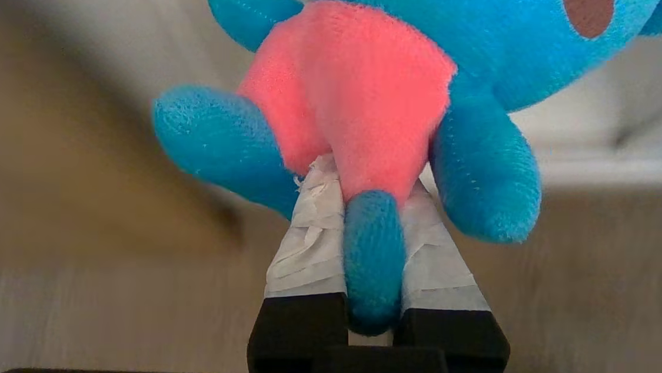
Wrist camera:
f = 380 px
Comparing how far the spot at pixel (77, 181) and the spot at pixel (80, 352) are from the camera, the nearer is the spot at pixel (77, 181).
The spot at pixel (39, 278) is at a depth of 84.7 centimetres.
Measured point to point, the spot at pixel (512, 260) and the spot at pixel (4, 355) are 112.1 centimetres apart.
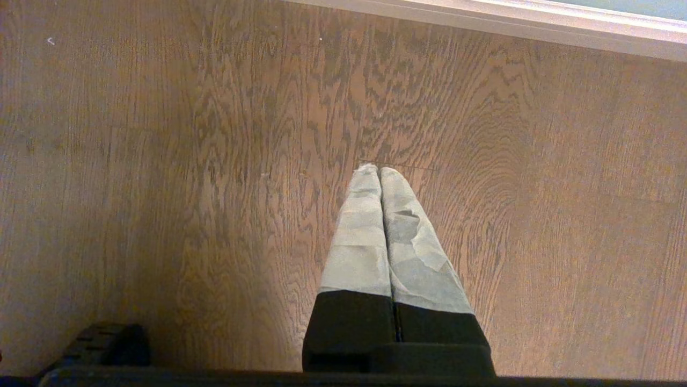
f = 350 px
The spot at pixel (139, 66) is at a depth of 51.0 centimetres.
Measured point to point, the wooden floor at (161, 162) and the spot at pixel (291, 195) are 20.4 centimetres apart.
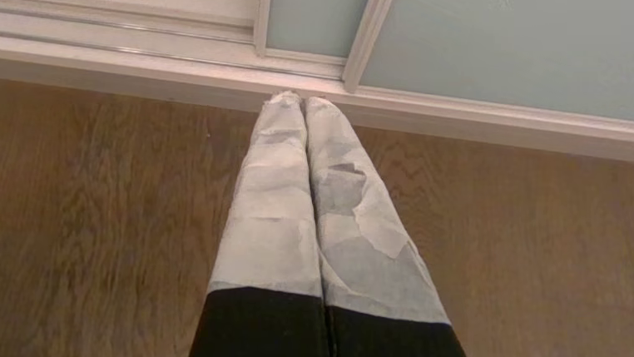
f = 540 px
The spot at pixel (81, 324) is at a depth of 62.7 centimetres.
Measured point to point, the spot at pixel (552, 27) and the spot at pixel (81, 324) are 63.4 centimetres apart.
